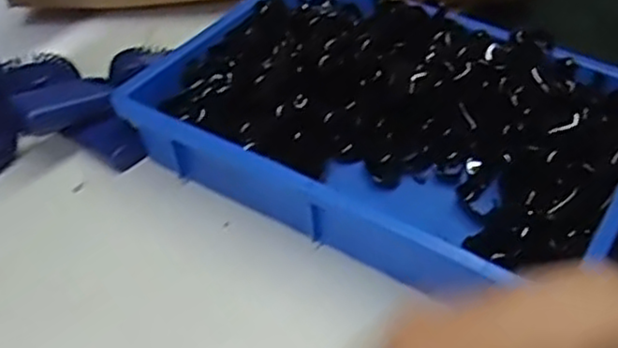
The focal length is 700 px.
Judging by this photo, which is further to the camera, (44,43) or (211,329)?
(44,43)

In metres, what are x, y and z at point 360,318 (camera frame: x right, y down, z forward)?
(0.039, 0.109, 0.530)

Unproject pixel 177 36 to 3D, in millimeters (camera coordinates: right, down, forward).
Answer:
(-163, -172, 908)

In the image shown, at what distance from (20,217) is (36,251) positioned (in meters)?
0.048

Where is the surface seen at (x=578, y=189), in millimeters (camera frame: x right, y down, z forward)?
(221, 12, 558)

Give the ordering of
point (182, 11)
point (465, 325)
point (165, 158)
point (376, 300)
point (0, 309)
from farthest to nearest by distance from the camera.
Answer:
1. point (182, 11)
2. point (165, 158)
3. point (0, 309)
4. point (376, 300)
5. point (465, 325)

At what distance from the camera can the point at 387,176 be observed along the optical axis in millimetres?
663

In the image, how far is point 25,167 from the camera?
711 mm

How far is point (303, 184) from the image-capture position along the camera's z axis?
0.558 metres

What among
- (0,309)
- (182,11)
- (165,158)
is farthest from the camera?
(182,11)

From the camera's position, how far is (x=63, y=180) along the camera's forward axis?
693 mm

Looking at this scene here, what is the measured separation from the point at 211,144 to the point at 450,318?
33.9cm

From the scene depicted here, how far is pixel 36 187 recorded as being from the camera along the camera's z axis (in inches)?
27.23

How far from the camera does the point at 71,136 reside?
71.5 cm

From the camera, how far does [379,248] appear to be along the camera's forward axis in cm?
55.2

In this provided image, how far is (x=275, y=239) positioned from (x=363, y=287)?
0.099 m

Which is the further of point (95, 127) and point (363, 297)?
point (95, 127)

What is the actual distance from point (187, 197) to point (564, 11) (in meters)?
0.639

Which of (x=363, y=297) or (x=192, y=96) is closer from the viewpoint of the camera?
(x=363, y=297)

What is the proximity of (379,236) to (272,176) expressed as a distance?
105 mm

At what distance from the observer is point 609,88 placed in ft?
2.067

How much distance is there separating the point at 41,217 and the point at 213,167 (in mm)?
167

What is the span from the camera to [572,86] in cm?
64.1
